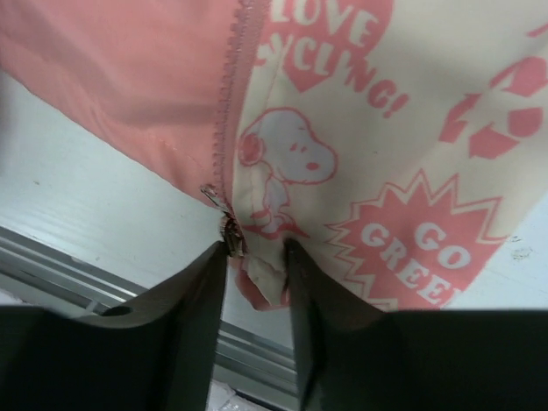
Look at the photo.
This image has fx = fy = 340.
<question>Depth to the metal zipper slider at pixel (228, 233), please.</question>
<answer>Around 5.4 in.</answer>
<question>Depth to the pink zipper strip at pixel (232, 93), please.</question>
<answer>Around 4.5 in.</answer>
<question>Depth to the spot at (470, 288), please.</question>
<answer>Around 5.8 in.</answer>
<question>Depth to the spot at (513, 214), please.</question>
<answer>Around 4.5 in.</answer>
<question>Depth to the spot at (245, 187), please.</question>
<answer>Around 4.8 in.</answer>
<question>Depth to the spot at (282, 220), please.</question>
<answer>Around 5.1 in.</answer>
